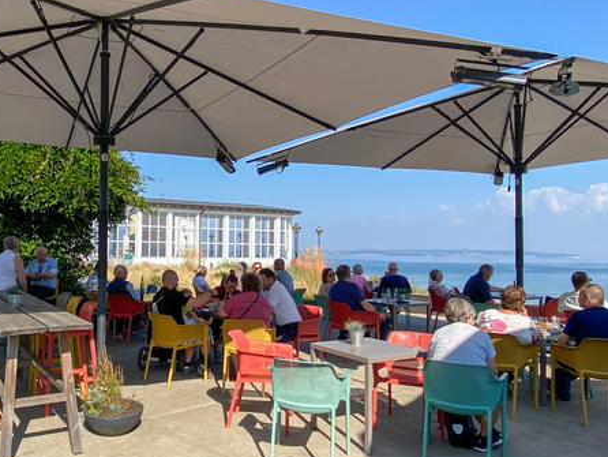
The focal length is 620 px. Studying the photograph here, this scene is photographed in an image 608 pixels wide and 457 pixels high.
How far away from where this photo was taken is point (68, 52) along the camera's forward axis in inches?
203

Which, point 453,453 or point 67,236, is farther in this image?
point 67,236

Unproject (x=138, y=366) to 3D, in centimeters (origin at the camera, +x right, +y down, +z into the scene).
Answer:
(-195, 160, 706)

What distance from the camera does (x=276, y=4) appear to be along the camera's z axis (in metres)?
3.41

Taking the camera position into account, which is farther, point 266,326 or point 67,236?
point 67,236

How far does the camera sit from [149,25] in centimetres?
435

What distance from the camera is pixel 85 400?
4.56 m

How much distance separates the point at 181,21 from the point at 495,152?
17.7 ft

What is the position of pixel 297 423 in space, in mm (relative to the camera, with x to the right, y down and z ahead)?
(-83, 1615, 5251)

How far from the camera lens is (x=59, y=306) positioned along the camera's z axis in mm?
6811

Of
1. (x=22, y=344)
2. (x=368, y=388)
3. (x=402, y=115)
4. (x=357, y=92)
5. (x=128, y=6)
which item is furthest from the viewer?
(x=402, y=115)

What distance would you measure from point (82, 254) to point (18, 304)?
7.53 metres

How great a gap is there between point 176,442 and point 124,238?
21289 millimetres

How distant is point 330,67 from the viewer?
4.84m

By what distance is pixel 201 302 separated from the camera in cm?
720

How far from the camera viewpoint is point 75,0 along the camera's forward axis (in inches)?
143

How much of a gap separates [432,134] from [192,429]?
531 centimetres

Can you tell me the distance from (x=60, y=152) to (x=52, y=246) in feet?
5.95

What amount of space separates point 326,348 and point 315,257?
15.2 metres

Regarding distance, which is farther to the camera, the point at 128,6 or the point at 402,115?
the point at 402,115

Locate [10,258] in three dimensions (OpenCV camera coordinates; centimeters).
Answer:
(-337, 34, 669)

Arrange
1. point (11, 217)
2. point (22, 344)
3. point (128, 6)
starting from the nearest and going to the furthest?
point (128, 6), point (22, 344), point (11, 217)

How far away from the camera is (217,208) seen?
28.5m
